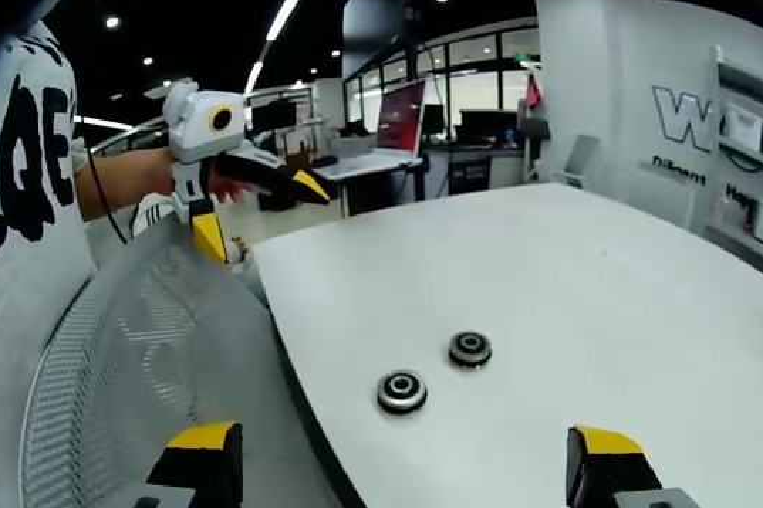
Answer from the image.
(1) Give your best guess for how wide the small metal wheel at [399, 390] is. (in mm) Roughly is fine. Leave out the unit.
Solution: 41
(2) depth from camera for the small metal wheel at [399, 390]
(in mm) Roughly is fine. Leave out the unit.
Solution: 246
